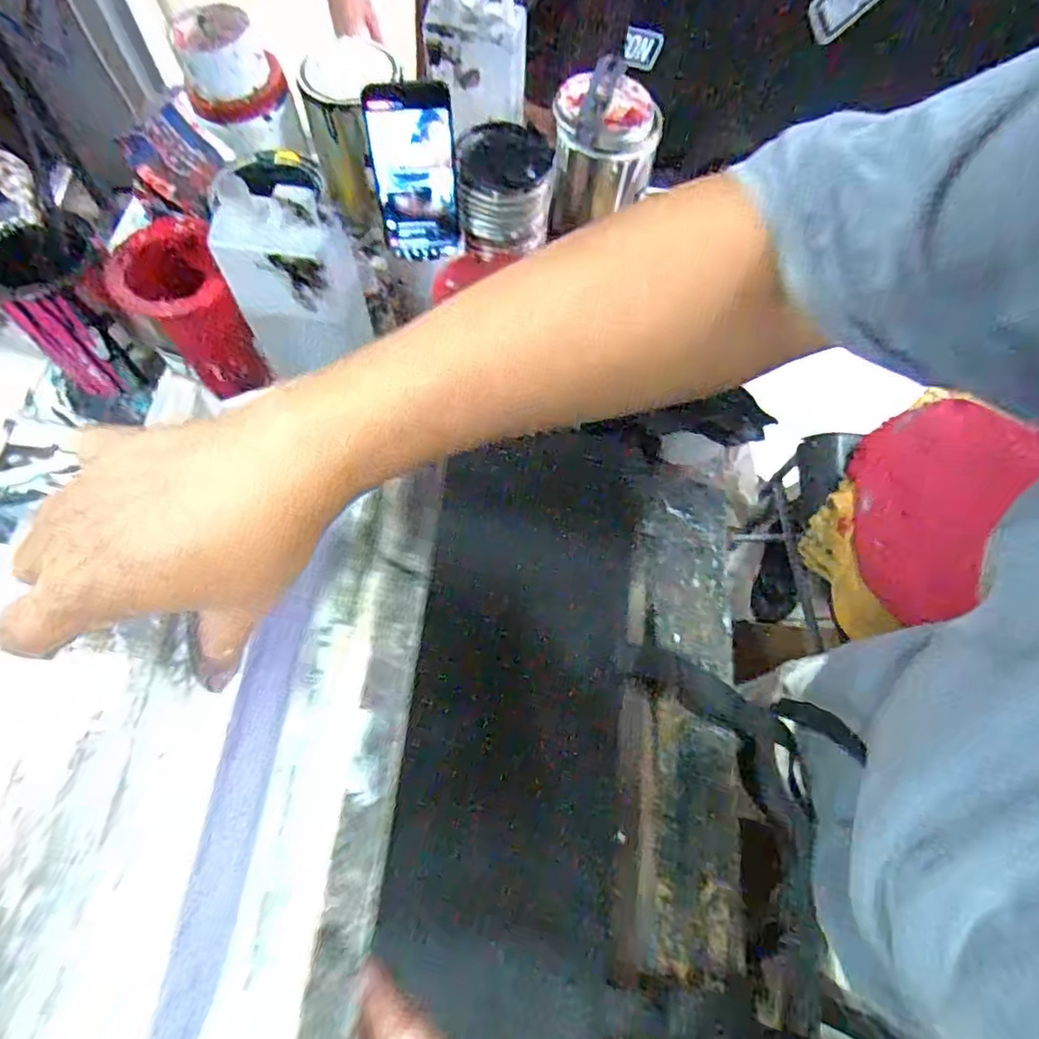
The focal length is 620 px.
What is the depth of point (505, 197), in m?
0.601
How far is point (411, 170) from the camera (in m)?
0.580
